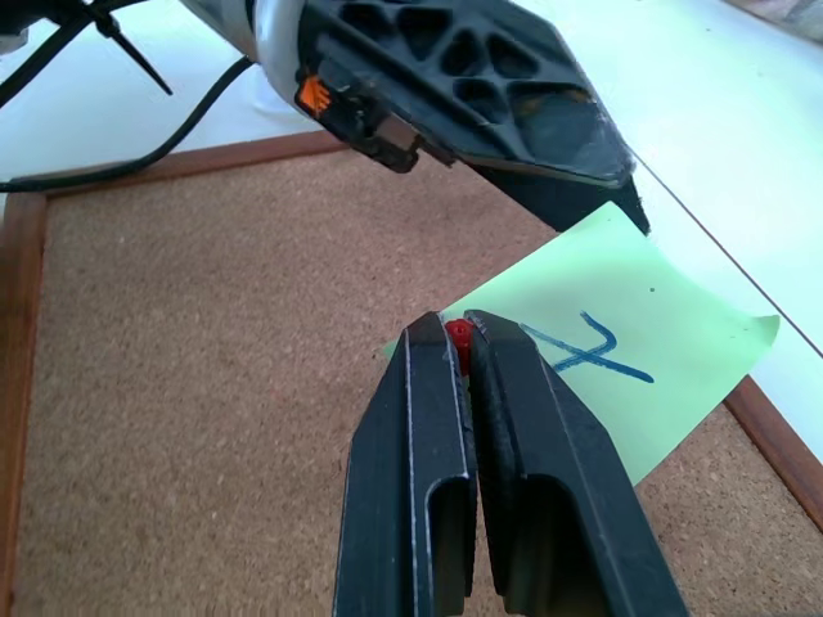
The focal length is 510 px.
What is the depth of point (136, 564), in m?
0.16
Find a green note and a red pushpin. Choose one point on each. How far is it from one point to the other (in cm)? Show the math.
Green note: pixel (598, 289), depth: about 11.4 cm
Red pushpin: pixel (458, 328), depth: about 9.1 cm
Gap in the image plane: about 3.5 cm
Depth gap = 11.4 - 9.1 = 2.3 cm
Total distance = sqrt(gap in the image plane^2 + depth gap^2) = sqrt(3.5^2 + 2.3^2) = 4.2 cm
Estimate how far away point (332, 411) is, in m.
0.19
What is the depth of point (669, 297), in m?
0.11
